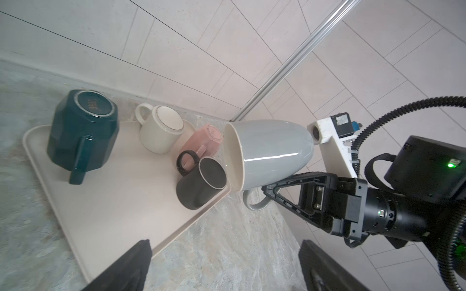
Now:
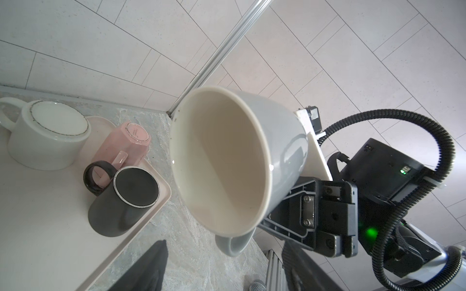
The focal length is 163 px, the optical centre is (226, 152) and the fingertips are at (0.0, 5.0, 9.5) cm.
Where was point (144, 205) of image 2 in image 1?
[217, 187]
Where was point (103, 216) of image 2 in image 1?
[185, 192]
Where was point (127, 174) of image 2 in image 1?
[206, 162]
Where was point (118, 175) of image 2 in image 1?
[201, 162]
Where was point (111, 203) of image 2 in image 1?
[194, 182]
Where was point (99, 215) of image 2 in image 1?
[183, 191]
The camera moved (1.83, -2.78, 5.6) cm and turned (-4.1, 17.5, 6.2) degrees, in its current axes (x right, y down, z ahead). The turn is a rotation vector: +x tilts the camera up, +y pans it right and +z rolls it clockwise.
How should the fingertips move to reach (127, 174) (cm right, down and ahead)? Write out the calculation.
In image 1: (206, 162)
Lens distortion: small
With the camera's turn undone = (206, 162) rotated by (4.1, -17.5, -6.2) degrees = (153, 156)
Parallax in x = 153 - 127 = 26 px
Pixels from centre = 153 - 226 = -73 px
Depth = (focal length * move right - pixels from centre * move ahead) / parallax = (163 * 1.83 - (-73) * 5.6) / 26 = (298.29 - (-408.8)) / 26 = 707.09 / 26 = 27.2 cm
Right of the camera: about -16.5 cm
Down from the camera: about 3.5 cm
Offset = (right, down, depth) - fingertips = (-16.5, 3.5, 27.2) - (0.0, 5.0, 9.5) = (-16.5, -1.5, 17.7) cm
Between the fingers? no
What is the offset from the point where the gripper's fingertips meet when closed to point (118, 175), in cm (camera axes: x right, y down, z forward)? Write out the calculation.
In image 1: (201, 162)
Lens distortion: small
With the camera's turn undone = (201, 162) rotated by (4.1, -17.5, -6.2) degrees = (147, 156)
Parallax in x = 147 - 118 = 29 px
Pixels from centre = 147 - 226 = -79 px
Depth = (focal length * move right - pixels from centre * move ahead) / parallax = (163 * 1.83 - (-79) * 5.6) / 29 = (298.29 - (-442.4)) / 29 = 740.69 / 29 = 25.5 cm
Right of the camera: about -16.9 cm
Down from the camera: about 3.4 cm
Offset = (right, down, depth) - fingertips = (-16.9, 3.4, 25.5) - (0.0, 5.0, 9.5) = (-16.9, -1.6, 16.0) cm
Between the fingers? no
